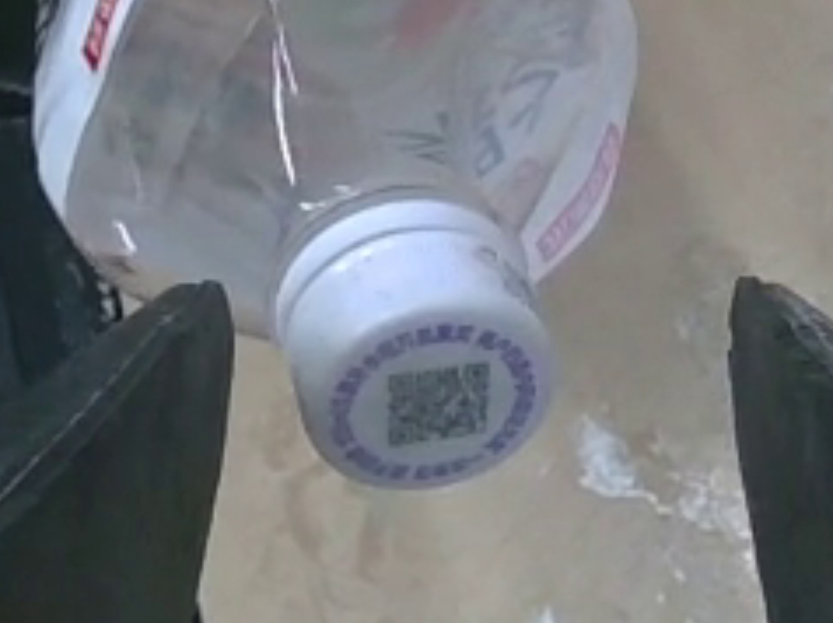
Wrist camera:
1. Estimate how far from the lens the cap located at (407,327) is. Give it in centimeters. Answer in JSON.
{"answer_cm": 14.7}
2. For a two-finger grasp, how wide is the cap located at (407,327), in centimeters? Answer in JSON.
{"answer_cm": 2.8}
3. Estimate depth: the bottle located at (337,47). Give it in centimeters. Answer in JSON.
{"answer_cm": 17.3}
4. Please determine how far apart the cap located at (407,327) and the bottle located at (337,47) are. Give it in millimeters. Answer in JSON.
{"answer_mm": 42}
